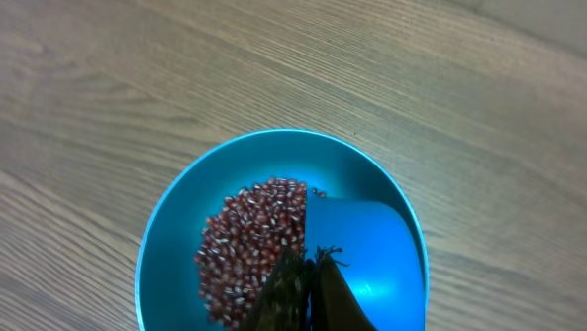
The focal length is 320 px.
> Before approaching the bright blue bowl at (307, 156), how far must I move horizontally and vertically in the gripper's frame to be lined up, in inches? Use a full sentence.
Aligning the claw with the bright blue bowl at (307, 156) in the end effector's frame takes 0.2 inches left and 1.1 inches down.
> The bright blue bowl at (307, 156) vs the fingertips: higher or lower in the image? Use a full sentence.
The bright blue bowl at (307, 156) is higher in the image.
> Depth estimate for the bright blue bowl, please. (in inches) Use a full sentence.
The bright blue bowl is at a depth of 9.1 inches.
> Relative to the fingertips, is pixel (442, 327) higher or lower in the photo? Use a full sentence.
Pixel (442, 327) is lower in the photo.
